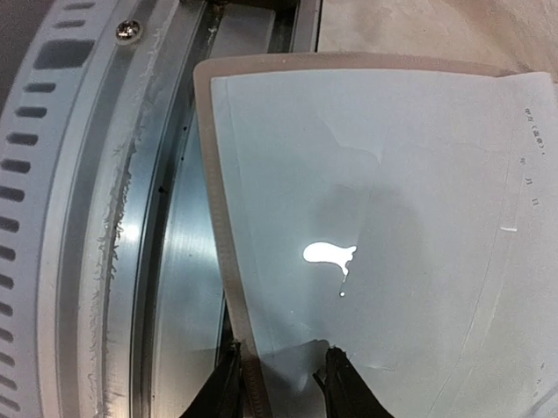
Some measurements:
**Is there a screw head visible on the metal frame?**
Yes, a shiny screw head is visible near the top left.

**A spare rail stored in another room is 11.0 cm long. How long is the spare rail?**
11.0 cm

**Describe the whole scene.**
A pale, sheet-like surface with a beige border on its top and left sides lies beside a metal frame with a row of slots. A bright white blob-shaped patch stands out near the middle of the surface. Two dark gripper tips reach in from the bottom edge.

**From the camera, how far is pixel x=446, y=300 (cm)? Reply in plain English.**
That's 10.1 cm.

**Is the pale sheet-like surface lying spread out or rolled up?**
It is lying spread out.

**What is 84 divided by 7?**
12

**So how far away from us is pixel x=150, y=185 in this picture (cm)? Reply in plain English.**
Around 9.0 cm.

**How distant is the sheet at x=393, y=174 from pixel x=429, y=219 (cm)? Reply in plain English.**
About 2.3 cm.

